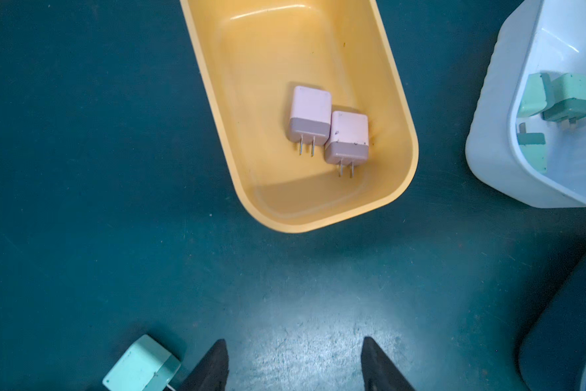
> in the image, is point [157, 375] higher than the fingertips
No
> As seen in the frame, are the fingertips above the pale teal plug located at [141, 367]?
Yes
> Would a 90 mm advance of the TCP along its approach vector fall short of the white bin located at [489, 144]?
Yes
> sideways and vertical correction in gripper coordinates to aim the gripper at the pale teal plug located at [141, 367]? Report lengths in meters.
0.136 m to the left; 0.116 m down
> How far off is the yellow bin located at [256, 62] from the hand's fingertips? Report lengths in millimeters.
253 mm
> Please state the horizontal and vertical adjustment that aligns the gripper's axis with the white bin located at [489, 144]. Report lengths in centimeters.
20.1 cm to the right; 4.1 cm up
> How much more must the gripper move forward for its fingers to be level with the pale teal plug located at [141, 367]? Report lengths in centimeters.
5.3 cm
